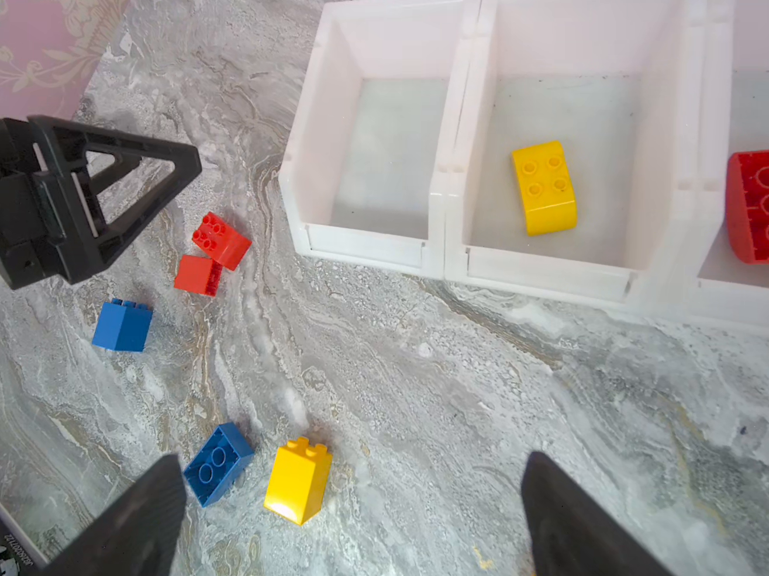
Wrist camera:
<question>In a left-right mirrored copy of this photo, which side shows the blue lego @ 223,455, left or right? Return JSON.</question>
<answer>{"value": "right"}</answer>
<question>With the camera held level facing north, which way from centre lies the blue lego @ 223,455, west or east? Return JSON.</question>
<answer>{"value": "west"}</answer>
